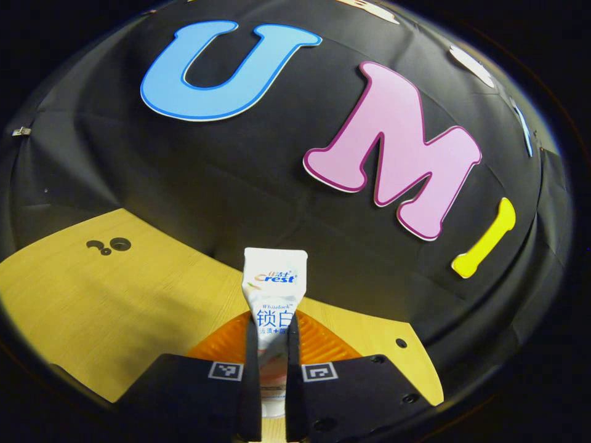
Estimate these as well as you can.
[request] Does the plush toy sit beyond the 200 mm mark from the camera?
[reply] Not in this picture
